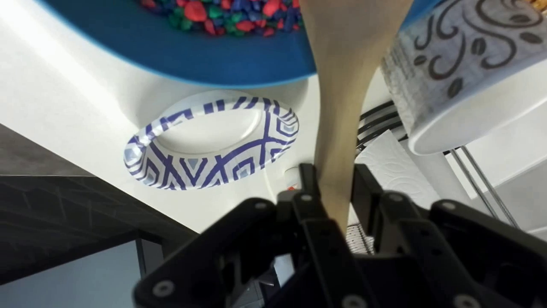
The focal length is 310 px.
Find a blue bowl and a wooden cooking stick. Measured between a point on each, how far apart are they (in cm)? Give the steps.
Blue bowl: pixel (228, 62), depth ~ 15.1 cm
Wooden cooking stick: pixel (352, 26), depth ~ 14.2 cm
Offset across the image ~ 5.9 cm
Depth offset = 15.1 - 14.2 = 0.9 cm
Total distance = sqrt(offset across the image**2 + depth offset**2) = sqrt(5.9**2 + 0.9**2) = 6.0 cm
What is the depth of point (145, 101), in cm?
24.0
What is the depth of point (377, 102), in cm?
37.0
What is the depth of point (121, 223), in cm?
280.8
